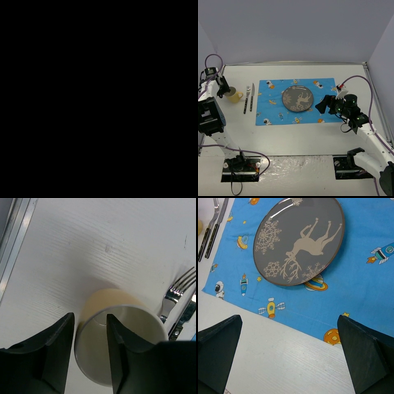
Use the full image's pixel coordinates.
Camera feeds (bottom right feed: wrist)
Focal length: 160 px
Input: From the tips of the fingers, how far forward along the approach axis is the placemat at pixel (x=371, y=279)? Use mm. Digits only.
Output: 113
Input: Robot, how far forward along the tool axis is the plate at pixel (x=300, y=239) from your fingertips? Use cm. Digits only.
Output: 23.2
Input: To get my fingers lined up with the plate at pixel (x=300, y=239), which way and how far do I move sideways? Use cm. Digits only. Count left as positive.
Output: -2.3
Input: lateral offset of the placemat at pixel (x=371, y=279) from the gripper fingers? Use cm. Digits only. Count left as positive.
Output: -13.7
